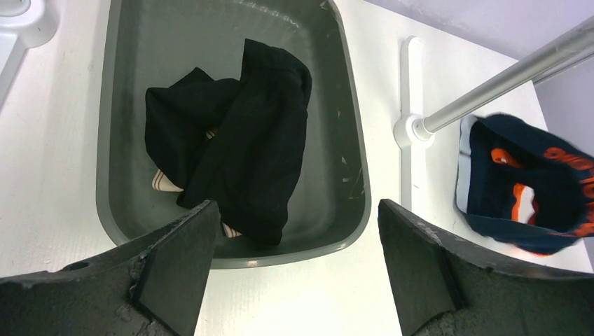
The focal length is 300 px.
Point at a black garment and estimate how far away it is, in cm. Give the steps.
Position in the image: (238, 169)
Edges: (146, 110), (302, 154)
Size in pixels = √((302 − 146)² + (154 − 110)²) = 162 px
Physical size ≈ 14.3 cm
Depth = focal length × physical size ÷ size in pixels = 300 × 14.3 ÷ 162 = 26.5 cm
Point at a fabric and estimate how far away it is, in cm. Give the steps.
Position in the image: (516, 157)
Edges: (522, 247), (531, 126)
Size in pixels = √((531 − 522)² + (247 − 126)²) = 121 px
Physical size ≈ 18.4 cm
Depth = focal length × physical size ÷ size in pixels = 300 × 18.4 ÷ 121 = 45.6 cm
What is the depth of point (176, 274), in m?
0.098
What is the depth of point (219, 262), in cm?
24.6
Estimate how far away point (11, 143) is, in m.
0.260
